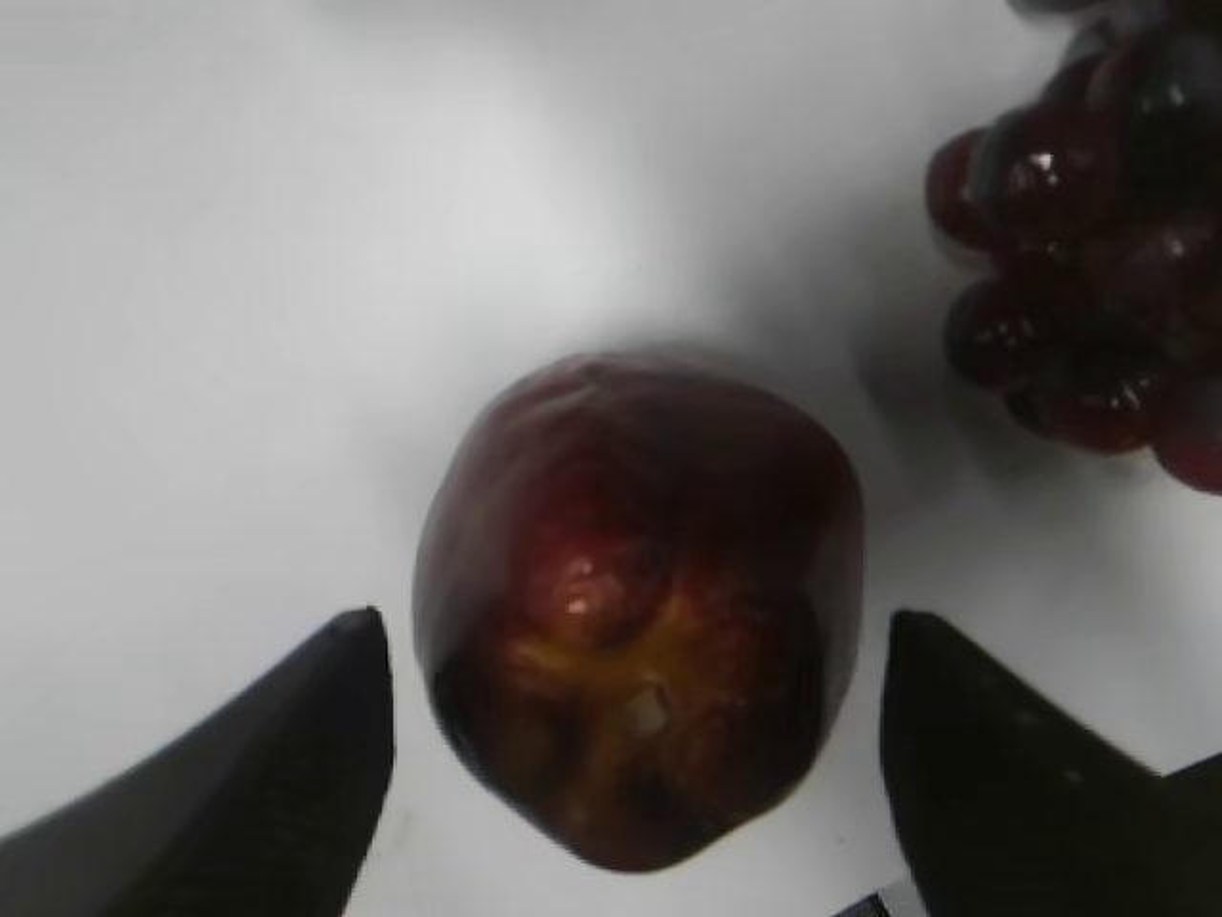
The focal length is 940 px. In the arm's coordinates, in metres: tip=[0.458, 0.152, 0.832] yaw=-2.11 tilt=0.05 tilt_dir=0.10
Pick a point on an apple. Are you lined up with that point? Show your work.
Apple: at (638, 604)
Spot straight below the gripper: (628, 674)
Error right in the picture ≈ 0.002 m
Error up in the picture ≈ 0.013 m
Picture right, in the arm's axes = (cos(yaw), sin(yaw)) = (cos(-2.11), sin(-2.11)) = (-0.513, -0.858)
Picture up, in the arm's axes = (-sin(yaw), cos(yaw)) = (0.858, -0.513)
Move = error right × picture right + error up × picture up = 0.002 × (-0.513, -0.858) + 0.013 × (0.858, -0.513) = (0.010, -0.008) m
Target = tip + move = (0.458, 0.152) + (0.010, -0.008) = (0.468, 0.144) m
Length of the move = √(0.010² + (-0.008)²) = 0.013 m
Lined up (within 0.02 m)? 0.013 < 0.02, so yes
